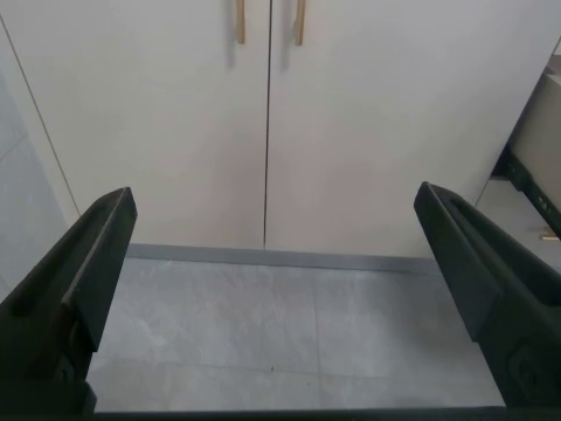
**Going by depth from the camera, is pixel (431, 340) the nearer one relative to the cabinet doors at pixel (262, 117)? Format: JSON**
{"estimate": false}

**Between pixel (331, 78) and pixel (409, 254), how much farther out is the latter (m)? Format: JSON**
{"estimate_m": 0.271}

**From where this photo was taken, how far away is pixel (393, 252) (m)? Format: JSON**
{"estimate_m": 0.880}

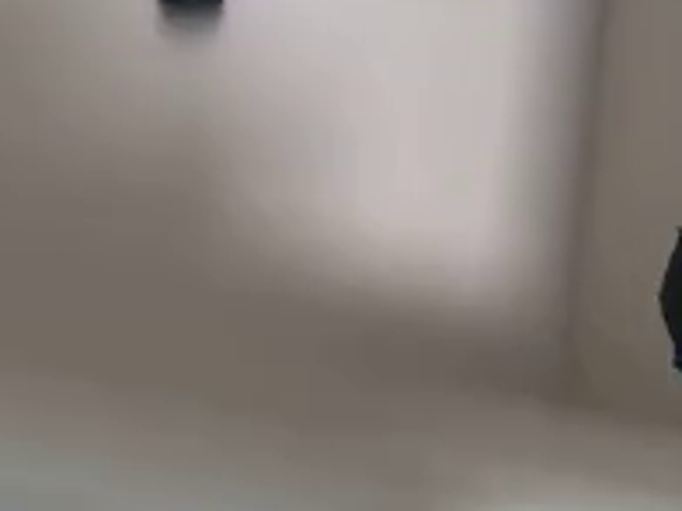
**From where this photo was taken, how far away is pixel (391, 189) (m)? Format: JSON**
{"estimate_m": 0.400}

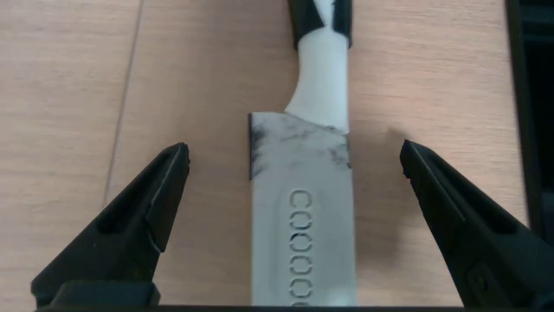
**From where this photo was taken, how far away is pixel (448, 80) (m)? Format: JSON**
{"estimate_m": 0.147}

